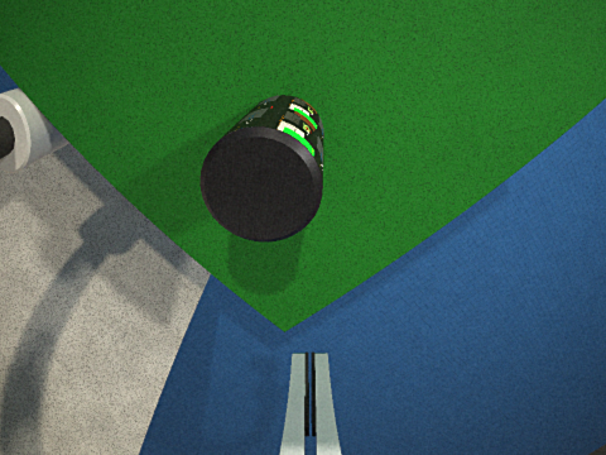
quick q: the can located at (267, 171) under 8.3 centimetres from the cam? True or false?
false
How much is the distance from the can located at (267, 171) to point (405, 87)?
A straight line from the can located at (267, 171) to point (405, 87) would be 15.7 centimetres long.
Compute the norm of the vector from point (375, 407) to point (539, 169).
The distance from point (375, 407) to point (539, 169) is 143.1 centimetres.
Tell me whether point (539, 169) is closer to the camera than point (284, 370). True or false?
true
